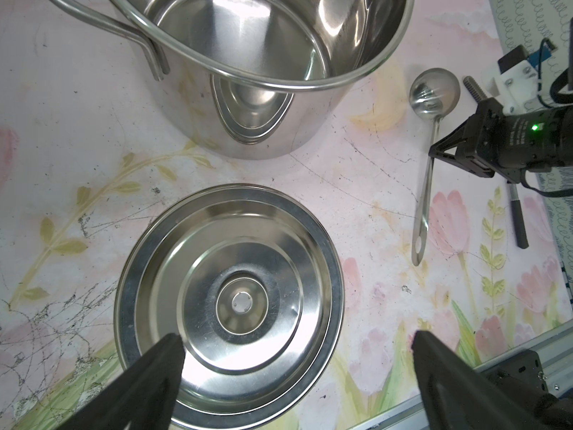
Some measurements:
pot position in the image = (181, 123)
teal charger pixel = Not in this picture
